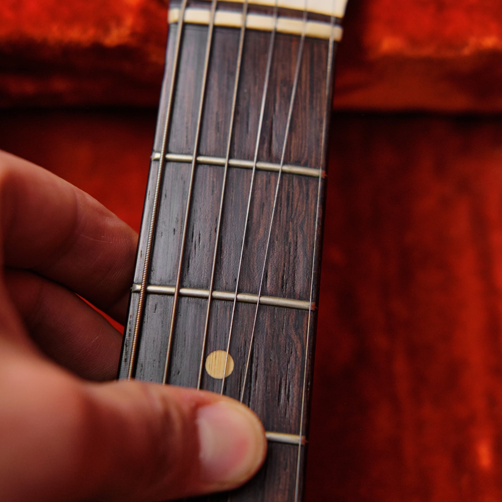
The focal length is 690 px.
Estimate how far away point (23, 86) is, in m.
0.221
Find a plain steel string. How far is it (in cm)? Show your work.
Position in the image: (315, 228)
Edges: (294, 499), (333, 0)
Size in pixels = √((333 - 294)² + (499 - 0)²) = 501 px
Real size ≈ 13.2 cm
Distance from the camera = focal length · real size / size in pixels = 690 · 13.2 / 501 = 18.2 cm
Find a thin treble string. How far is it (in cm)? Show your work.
Position in the image: (276, 197)
Edges: (240, 399), (303, 13)
Size in pixels = √((303 - 240)² + (399 - 13)²) = 391 px
Real size ≈ 10.1 cm
Distance from the camera = focal length · real size / size in pixels = 690 · 10.1 / 391 = 17.8 cm
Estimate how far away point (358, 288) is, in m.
0.212
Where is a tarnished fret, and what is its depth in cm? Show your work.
Position in the image: (229, 296)
Edges: (132, 285), (314, 305)
Size in pixels = √((314 - 132)² + (305 - 285)²) = 183 px
Real size ≈ 4.3 cm
Distance from the camera = focal length · real size / size in pixels = 690 · 4.3 / 183 = 16.2 cm
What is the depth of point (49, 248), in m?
0.178
